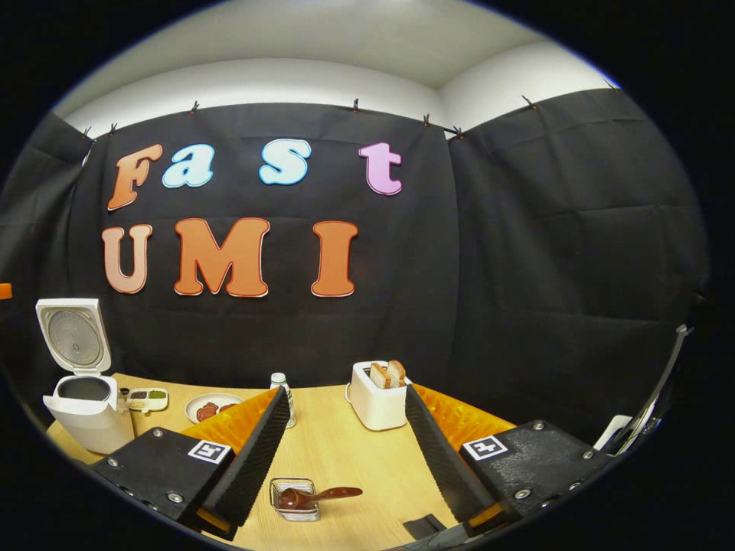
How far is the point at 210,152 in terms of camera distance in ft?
2.281

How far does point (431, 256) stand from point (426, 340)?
16.09 inches

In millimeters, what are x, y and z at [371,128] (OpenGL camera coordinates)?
(37, 748, -914)

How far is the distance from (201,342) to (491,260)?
119.2 centimetres

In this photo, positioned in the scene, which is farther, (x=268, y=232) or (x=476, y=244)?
(x=476, y=244)

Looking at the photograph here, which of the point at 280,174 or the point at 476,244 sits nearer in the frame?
the point at 280,174

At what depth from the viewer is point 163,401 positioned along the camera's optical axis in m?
0.476

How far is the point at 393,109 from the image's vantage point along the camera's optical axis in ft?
4.241

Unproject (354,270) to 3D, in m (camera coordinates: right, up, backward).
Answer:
(-0.049, 0.021, -0.906)

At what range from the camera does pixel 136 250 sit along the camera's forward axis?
61.9cm

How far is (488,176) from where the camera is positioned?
0.911m

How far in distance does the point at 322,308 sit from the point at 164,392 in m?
0.711

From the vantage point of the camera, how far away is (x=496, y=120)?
0.798 m

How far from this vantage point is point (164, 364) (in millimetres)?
674

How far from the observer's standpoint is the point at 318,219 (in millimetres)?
856

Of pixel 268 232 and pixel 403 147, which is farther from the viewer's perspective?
pixel 403 147

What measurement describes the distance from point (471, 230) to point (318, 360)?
2.937 feet

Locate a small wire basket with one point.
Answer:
[294, 501]
